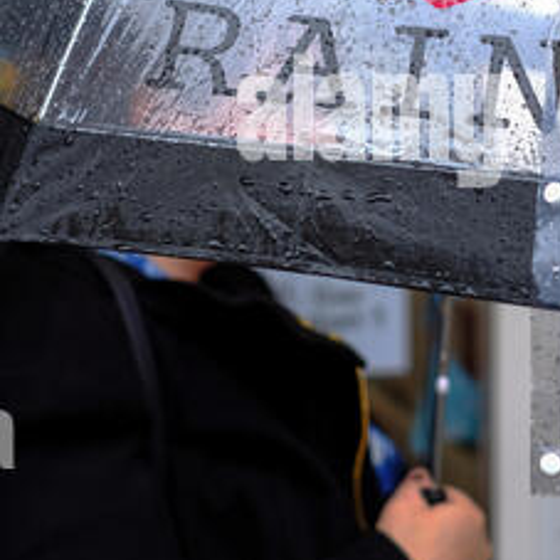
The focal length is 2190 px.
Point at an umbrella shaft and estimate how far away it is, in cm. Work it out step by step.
Location: (440, 383)
Edge pixels: (435, 479), (442, 297)
Size in the image = sqrt((442 - 435)^2 + (479 - 297)^2) = 182 px
Actual size ≈ 15.0 cm
Depth = focal length * actual size / size in the image = 2190 * 15.0 / 182 = 180.5 cm
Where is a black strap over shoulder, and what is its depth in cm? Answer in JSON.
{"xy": [146, 381], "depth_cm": 157.2}
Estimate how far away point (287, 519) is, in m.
1.657
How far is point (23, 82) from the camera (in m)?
1.396
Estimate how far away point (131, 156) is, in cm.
133.8
